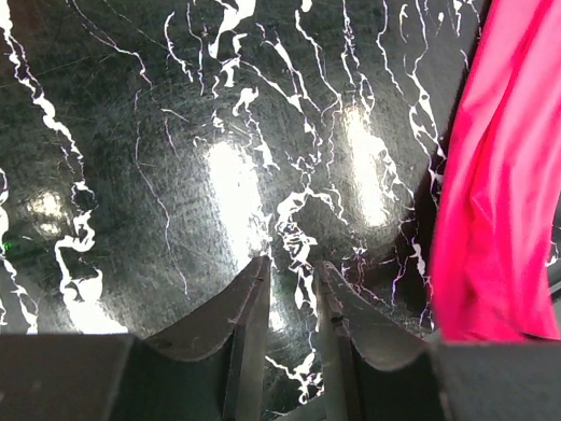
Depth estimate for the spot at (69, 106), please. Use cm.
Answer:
Roughly 23.4 centimeters
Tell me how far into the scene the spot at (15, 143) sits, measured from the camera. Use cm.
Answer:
Roughly 22.6 centimeters
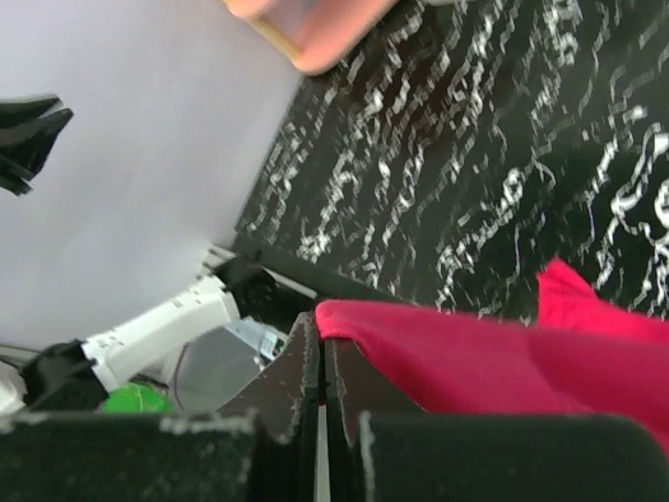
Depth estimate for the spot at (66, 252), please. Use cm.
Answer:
Roughly 84.4 centimeters
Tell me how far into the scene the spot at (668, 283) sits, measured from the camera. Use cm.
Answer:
Roughly 48.0 centimeters
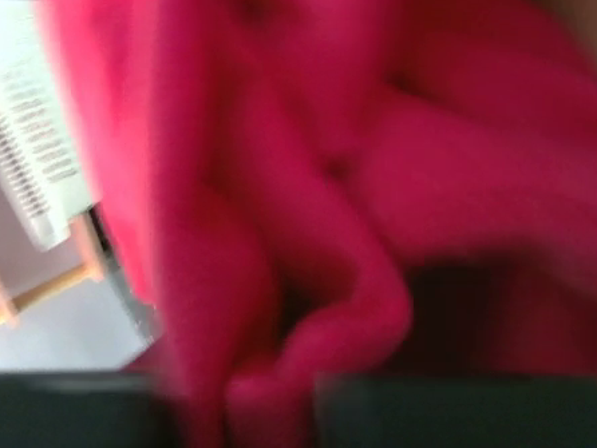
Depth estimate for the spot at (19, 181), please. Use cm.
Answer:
Roughly 73.2 centimeters
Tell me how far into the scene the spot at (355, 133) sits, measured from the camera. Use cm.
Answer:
Roughly 8.8 centimeters
